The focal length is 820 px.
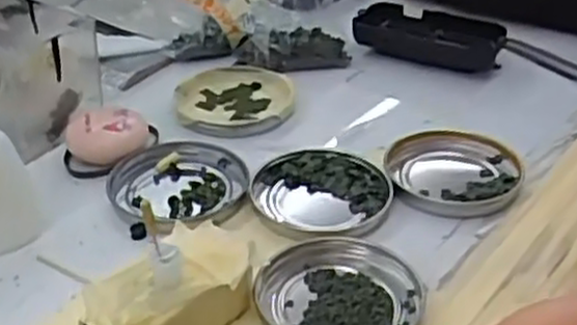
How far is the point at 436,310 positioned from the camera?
392 millimetres

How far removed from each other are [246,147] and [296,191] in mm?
58

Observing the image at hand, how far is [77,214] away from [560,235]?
0.262 metres

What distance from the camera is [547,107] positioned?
0.565 meters

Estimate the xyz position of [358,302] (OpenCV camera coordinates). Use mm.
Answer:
(34, 67, 395)

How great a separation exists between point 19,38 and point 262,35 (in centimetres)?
17.2

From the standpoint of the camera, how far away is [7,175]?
0.421 metres

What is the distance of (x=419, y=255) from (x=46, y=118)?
0.249 m

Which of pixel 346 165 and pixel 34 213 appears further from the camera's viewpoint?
pixel 346 165

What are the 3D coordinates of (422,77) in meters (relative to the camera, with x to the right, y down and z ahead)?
(0.099, -0.062, 0.600)

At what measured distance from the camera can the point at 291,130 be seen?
528mm

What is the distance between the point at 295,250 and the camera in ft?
1.383

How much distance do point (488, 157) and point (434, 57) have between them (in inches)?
5.30

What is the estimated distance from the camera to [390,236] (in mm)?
437

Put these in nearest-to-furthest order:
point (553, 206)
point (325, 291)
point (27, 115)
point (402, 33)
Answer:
1. point (325, 291)
2. point (553, 206)
3. point (27, 115)
4. point (402, 33)

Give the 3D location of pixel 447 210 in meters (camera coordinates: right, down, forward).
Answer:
(0.088, 0.026, 0.455)

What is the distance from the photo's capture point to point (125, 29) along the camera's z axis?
25.44 inches

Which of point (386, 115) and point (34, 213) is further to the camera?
point (386, 115)

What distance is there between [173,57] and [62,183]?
0.547 feet

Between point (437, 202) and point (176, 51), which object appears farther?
point (176, 51)

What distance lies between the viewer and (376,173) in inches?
18.98

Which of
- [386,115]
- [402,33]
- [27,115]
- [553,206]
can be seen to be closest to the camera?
[553,206]

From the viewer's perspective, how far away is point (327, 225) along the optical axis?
1.486 ft
